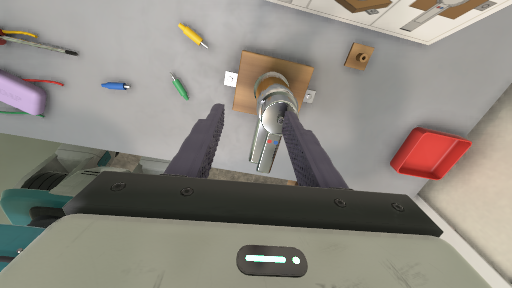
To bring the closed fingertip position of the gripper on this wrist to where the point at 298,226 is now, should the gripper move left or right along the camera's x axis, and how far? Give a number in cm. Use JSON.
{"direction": "right", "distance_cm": 1.6}

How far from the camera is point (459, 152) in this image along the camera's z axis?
395mm

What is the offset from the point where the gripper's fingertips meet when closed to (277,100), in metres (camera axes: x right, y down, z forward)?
(0.026, -0.020, 0.006)

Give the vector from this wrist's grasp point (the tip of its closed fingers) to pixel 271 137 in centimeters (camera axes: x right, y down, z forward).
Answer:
(2.1, 2.0, 3.0)

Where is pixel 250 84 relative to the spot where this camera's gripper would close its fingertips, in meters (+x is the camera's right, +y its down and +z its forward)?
(-0.007, -0.073, 0.120)

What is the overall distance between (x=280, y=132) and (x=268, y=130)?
0.01m

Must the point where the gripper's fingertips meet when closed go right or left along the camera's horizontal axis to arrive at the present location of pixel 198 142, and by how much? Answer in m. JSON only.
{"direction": "left", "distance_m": 0.034}

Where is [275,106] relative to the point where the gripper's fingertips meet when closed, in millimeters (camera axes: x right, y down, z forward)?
(24, -14, 7)

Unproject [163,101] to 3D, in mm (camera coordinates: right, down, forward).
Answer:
(-170, -78, 357)

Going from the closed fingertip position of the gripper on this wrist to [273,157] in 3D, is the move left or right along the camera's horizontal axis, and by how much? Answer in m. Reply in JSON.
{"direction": "right", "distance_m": 0.025}

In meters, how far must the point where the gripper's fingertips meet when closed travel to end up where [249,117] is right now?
0.17

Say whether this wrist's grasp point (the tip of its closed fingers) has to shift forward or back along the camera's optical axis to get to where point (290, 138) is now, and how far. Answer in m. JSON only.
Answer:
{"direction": "back", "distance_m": 0.035}

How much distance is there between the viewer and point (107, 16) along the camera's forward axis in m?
0.29

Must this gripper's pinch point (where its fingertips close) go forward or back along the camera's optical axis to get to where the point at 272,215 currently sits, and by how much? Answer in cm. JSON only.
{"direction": "back", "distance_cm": 14.0}

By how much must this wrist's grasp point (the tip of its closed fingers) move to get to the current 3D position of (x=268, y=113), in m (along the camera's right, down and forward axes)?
(0.016, -0.007, 0.012)

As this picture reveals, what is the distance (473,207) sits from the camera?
0.39 meters

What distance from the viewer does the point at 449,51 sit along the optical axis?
0.32 metres

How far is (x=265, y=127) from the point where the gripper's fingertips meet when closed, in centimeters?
2.7

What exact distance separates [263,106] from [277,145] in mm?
52

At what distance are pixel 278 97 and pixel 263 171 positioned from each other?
10.3 centimetres
